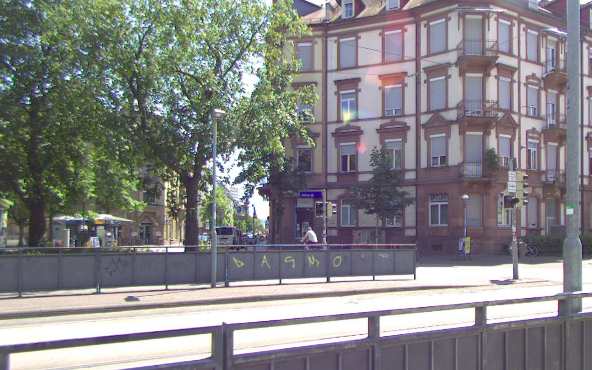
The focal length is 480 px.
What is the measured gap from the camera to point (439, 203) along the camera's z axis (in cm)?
3058

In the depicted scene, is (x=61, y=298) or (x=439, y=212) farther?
(x=439, y=212)

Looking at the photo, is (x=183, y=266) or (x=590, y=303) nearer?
(x=590, y=303)

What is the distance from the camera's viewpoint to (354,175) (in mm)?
33478

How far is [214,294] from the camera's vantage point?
383 inches

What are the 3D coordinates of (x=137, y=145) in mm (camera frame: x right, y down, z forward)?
(-6084, -1426, 19129)

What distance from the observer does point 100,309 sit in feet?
29.0

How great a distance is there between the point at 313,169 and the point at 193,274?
23.6 meters

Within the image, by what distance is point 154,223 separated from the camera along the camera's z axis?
67.2 metres

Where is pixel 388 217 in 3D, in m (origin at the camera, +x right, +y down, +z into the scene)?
(6.48, 2.18, 32.88)

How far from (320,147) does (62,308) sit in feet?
89.0

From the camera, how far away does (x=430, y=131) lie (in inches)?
1217

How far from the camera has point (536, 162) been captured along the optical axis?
31759mm

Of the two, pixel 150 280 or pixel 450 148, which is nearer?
pixel 150 280

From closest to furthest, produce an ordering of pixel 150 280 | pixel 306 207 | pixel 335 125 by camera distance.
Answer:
pixel 150 280
pixel 335 125
pixel 306 207

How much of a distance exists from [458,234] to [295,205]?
12.9 meters

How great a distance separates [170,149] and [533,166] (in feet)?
78.4

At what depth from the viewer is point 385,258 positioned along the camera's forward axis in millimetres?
13665

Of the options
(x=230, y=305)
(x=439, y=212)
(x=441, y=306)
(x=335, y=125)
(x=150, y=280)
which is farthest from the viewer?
(x=335, y=125)

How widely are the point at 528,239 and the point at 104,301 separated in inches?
1059

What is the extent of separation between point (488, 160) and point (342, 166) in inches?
457

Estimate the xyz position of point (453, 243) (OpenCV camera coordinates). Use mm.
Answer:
(9958, 3545, 29050)

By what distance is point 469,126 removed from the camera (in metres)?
29.8
